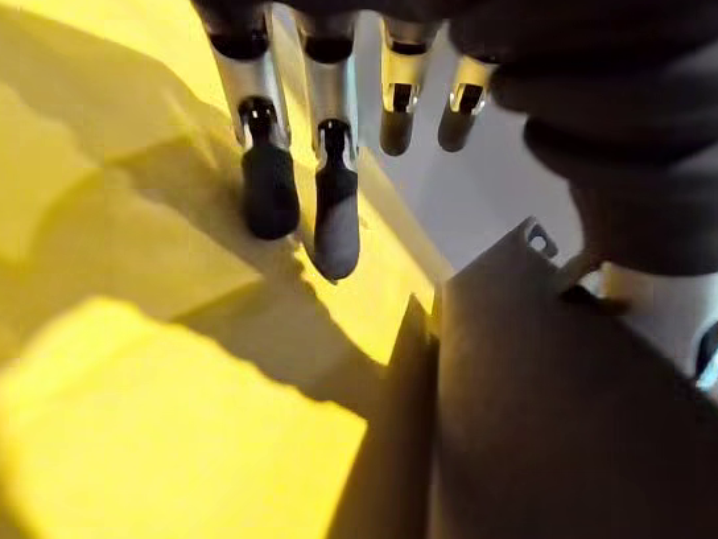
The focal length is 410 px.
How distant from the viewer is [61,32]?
0.327ft

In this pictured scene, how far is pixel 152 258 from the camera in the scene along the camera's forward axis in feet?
0.300

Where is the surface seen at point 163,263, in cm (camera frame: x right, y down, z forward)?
(-4.4, -0.1, 9.3)

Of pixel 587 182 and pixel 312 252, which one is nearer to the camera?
pixel 587 182

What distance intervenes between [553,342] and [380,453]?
0.057m

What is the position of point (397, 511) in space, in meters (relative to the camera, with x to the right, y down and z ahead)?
(0.011, 0.068, 0.115)

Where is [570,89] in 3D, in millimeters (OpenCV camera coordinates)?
(31, -26, 60)

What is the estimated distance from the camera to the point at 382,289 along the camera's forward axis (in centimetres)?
18.0

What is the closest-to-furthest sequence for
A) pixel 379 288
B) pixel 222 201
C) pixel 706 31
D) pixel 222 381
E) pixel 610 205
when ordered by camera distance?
pixel 706 31, pixel 610 205, pixel 222 381, pixel 222 201, pixel 379 288

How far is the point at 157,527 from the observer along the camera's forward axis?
0.220 feet

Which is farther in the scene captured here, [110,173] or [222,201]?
[222,201]

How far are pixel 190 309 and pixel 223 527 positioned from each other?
0.146ft

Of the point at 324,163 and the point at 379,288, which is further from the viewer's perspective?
the point at 379,288

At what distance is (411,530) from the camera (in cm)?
11.0

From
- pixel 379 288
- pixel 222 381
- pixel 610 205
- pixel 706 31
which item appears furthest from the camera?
pixel 379 288

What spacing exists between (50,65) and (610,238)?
0.390 ft

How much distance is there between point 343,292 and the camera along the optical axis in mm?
159

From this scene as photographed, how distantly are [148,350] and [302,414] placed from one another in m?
0.042

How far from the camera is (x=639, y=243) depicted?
66 mm

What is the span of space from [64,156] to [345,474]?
0.096 m

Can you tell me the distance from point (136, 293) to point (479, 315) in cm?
10.4

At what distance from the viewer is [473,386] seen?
0.353 feet

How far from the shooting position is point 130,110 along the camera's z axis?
4.26 inches
